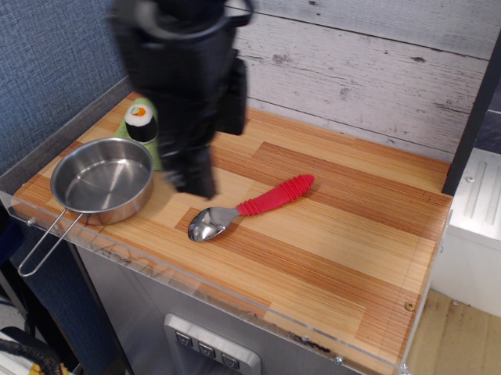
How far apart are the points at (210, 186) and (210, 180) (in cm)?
0.4
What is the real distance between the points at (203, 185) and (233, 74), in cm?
7.1
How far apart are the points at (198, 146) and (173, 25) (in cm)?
6.3
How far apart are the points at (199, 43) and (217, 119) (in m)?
0.11
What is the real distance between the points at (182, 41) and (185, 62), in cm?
1.8
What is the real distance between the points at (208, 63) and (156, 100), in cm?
3.8
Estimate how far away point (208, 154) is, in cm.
24.8
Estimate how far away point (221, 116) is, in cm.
31.6
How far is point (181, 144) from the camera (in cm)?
22.9
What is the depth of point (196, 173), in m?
0.25
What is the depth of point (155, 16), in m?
0.21
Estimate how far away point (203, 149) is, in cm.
24.6
